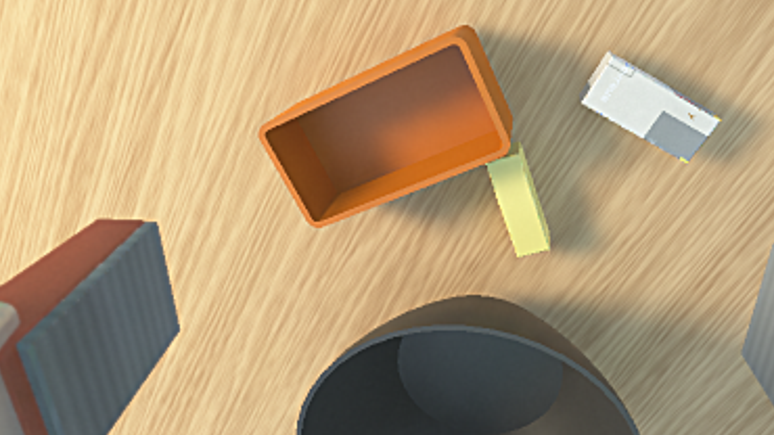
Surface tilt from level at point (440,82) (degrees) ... 0°
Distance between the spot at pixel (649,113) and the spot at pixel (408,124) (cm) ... 14.0 centimeters
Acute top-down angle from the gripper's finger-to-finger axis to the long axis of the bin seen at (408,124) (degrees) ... 26°
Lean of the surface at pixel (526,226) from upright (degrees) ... 90°
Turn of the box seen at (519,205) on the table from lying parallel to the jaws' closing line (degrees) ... 69°
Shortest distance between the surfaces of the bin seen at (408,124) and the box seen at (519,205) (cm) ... 0.7 centimeters
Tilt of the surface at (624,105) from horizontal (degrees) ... 0°
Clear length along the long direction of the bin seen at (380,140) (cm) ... 12.1 centimeters
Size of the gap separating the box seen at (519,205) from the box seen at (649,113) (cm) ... 4.4 centimeters
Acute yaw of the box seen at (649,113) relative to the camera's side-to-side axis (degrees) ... 26°
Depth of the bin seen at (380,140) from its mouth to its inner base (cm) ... 4.6 centimeters
